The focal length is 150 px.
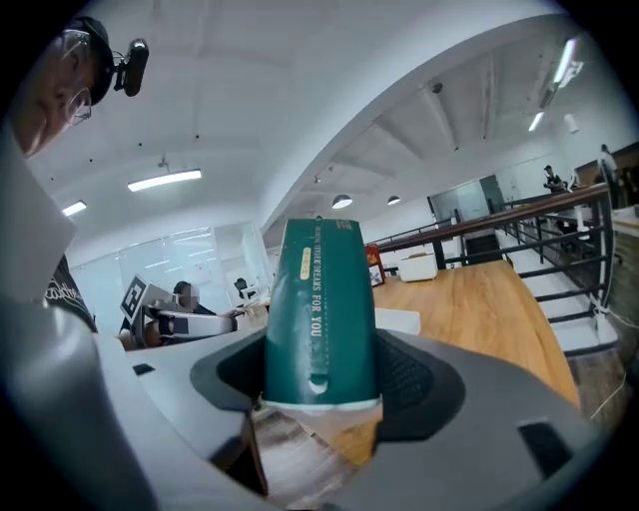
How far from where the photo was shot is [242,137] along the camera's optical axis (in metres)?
2.23

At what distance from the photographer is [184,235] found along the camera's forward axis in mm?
2468

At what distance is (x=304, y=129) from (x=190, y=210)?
2.80 m

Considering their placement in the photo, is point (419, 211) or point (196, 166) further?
point (419, 211)

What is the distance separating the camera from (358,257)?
10.6 cm

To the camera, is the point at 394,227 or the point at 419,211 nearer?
the point at 419,211

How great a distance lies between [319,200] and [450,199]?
16.260 feet

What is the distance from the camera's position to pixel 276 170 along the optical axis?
2437 mm

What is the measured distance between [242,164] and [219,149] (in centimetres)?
63.2

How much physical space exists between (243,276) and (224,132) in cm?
323.5

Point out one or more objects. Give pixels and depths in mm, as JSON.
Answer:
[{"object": "pack", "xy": [319, 309], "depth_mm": 85}]

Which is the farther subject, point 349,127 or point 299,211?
point 299,211

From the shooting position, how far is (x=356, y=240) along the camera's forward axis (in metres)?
0.11

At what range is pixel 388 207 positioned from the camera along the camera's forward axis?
6.04 meters

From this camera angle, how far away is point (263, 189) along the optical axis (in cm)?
305.4

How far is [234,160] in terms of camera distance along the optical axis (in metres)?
2.64

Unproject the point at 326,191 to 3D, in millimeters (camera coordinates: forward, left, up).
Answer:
(5073, -177, 2278)

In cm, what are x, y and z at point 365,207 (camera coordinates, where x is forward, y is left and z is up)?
(669.1, -204.8, 226.1)
